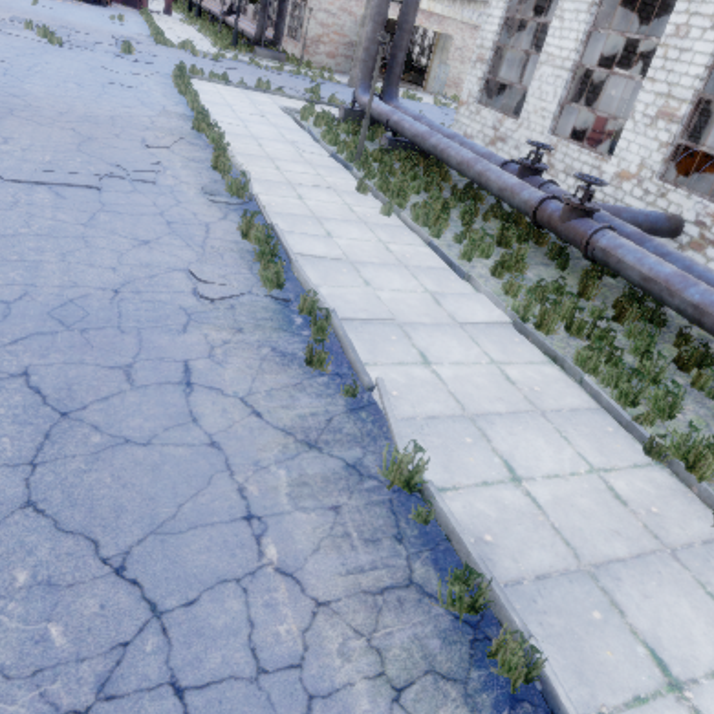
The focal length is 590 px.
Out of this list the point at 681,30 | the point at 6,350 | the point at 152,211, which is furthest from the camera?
the point at 681,30

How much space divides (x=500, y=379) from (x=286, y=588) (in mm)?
4071

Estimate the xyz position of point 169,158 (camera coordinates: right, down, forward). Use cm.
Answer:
(-387, -417, 1206)

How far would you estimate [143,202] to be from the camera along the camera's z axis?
9.62 m

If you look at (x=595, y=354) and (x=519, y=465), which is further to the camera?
(x=595, y=354)

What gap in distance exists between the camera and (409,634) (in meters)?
4.07

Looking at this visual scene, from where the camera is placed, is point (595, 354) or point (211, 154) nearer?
point (595, 354)

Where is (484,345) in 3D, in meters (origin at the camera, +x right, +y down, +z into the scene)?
(1.77, -0.20, 7.99)

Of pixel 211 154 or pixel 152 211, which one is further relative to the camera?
pixel 211 154

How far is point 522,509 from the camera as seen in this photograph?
5.35 meters

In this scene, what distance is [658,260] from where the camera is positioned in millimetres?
9050

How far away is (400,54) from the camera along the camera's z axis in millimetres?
19252

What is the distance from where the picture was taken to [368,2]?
29.2m

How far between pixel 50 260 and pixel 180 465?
12.8ft

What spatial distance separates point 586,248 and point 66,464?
29.0 ft

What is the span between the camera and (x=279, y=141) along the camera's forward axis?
15.8m

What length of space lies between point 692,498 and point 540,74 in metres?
15.6

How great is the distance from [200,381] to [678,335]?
7.99 meters

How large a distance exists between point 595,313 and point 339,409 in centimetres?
570

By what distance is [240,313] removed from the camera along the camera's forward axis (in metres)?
7.21

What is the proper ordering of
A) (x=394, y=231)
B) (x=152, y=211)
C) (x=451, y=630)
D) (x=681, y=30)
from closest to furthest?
(x=451, y=630), (x=152, y=211), (x=394, y=231), (x=681, y=30)

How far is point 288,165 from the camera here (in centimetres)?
1380

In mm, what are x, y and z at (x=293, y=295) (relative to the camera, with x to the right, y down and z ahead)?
(-841, -868, 7963)
